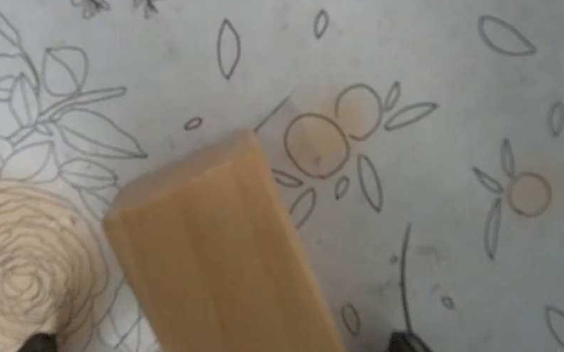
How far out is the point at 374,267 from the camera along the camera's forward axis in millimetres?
103

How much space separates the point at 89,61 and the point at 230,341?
0.173 feet

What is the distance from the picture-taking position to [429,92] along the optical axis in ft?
0.302

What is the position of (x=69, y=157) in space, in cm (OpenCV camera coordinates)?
(-4.1, -0.3, 8.8)

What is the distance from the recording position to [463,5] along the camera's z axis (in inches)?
3.44

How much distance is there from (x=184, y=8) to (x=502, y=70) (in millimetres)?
60

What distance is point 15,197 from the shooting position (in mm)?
89

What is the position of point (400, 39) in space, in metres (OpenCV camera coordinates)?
(0.021, -0.024, 0.088)

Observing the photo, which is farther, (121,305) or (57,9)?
(121,305)

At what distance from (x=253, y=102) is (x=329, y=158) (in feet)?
0.059

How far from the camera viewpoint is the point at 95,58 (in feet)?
0.270

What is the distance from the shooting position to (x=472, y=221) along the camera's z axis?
0.333 ft

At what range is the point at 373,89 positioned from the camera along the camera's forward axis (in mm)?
91

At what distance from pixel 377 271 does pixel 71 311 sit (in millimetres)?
62

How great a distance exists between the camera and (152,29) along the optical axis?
0.269ft

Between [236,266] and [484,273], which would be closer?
[236,266]

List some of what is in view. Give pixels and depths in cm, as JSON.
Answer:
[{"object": "tan block", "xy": [233, 288], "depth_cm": 8.4}]
